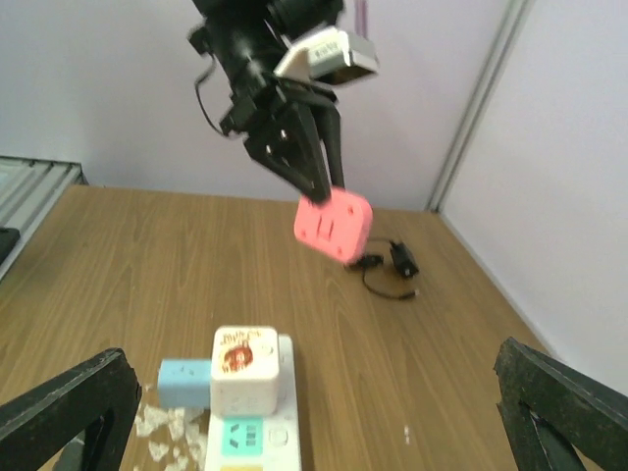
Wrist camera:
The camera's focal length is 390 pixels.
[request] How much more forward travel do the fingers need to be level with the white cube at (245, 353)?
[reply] Approximately 0.175 metres
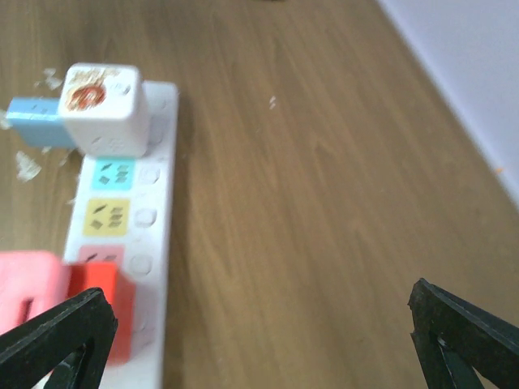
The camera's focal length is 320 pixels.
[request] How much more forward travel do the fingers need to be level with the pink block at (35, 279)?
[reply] Approximately 0.060 metres
